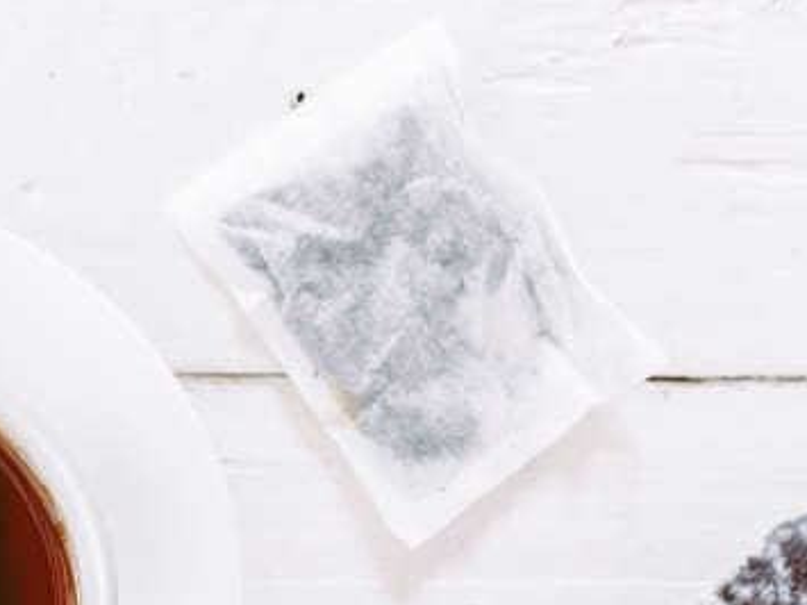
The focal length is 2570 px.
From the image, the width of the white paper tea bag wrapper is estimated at 59 mm.
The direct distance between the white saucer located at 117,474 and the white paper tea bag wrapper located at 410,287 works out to 87 mm.
